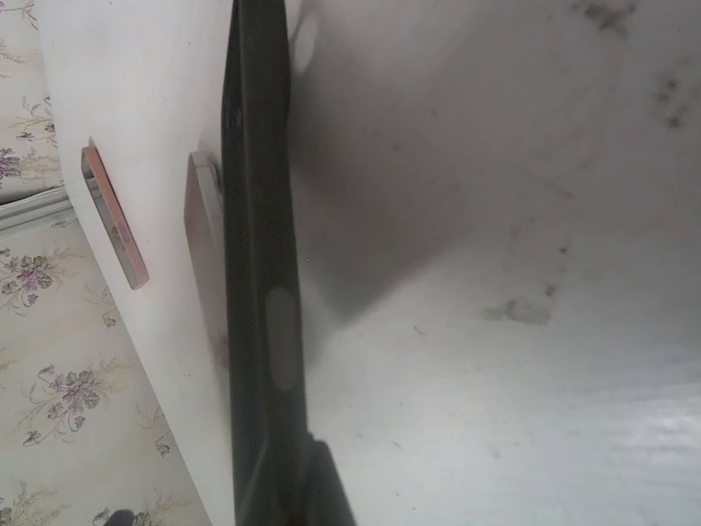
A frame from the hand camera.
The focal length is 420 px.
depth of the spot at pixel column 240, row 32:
10.5 cm
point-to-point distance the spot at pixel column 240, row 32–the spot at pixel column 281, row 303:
6.9 cm
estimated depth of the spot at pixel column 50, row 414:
65.7 cm
